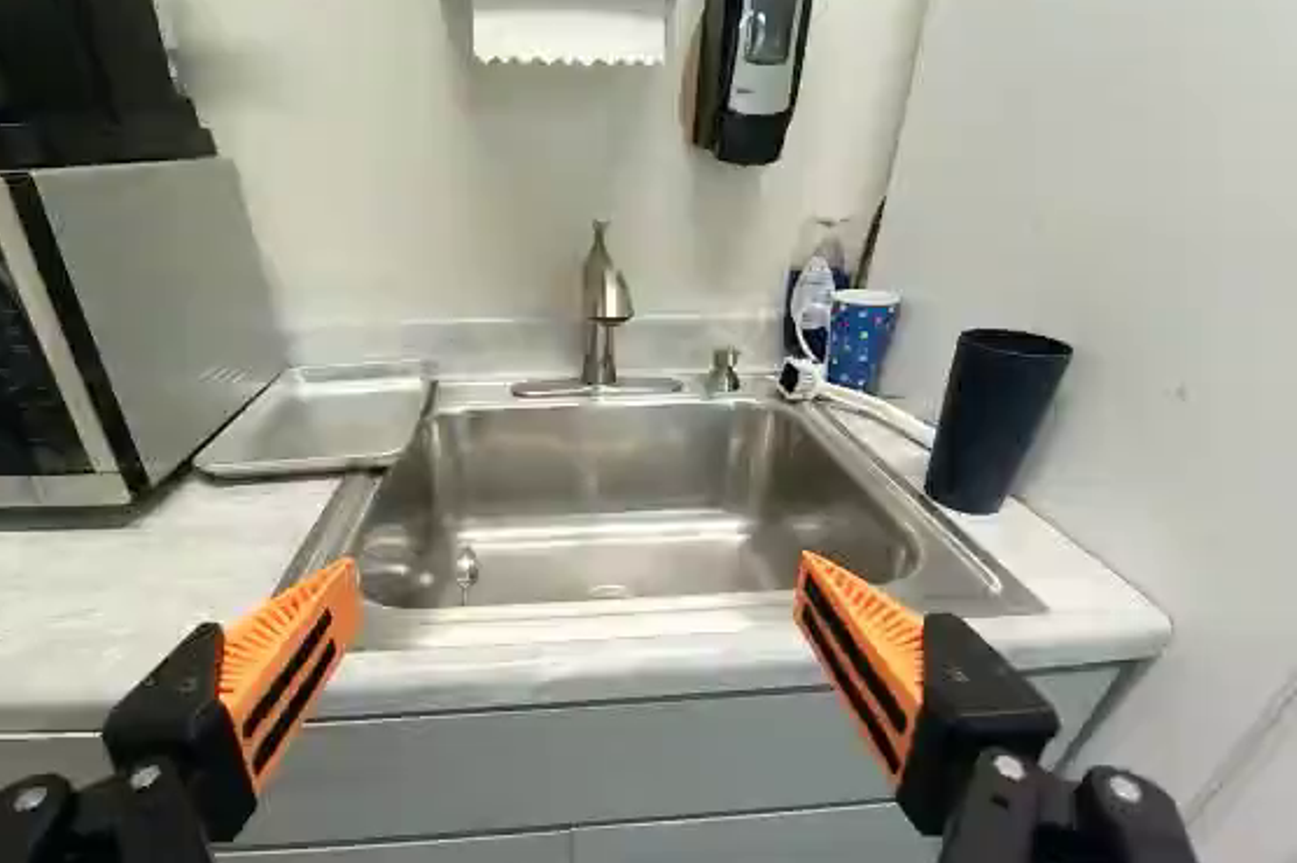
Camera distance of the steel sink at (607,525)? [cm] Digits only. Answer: 85.7
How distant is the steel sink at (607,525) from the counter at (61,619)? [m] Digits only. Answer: 0.624
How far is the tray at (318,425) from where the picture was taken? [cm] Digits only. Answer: 72.6
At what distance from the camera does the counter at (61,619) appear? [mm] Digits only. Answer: 442
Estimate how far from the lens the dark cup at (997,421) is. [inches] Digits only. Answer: 20.3
